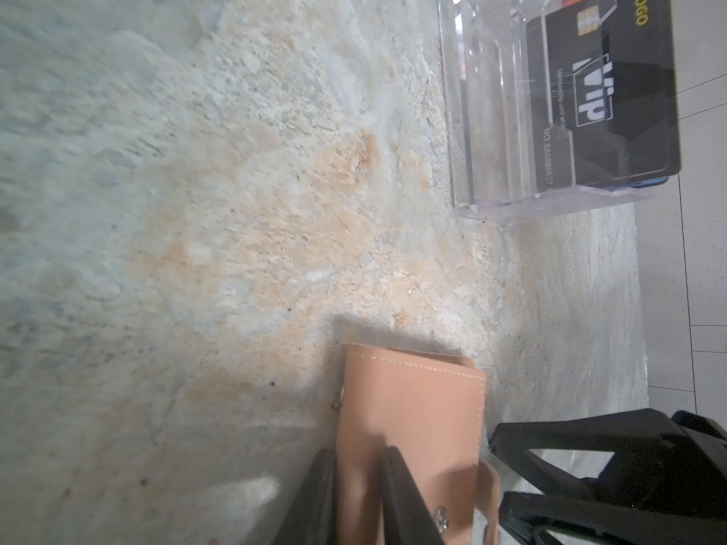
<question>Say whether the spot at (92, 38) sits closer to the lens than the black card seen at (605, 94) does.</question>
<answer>yes</answer>
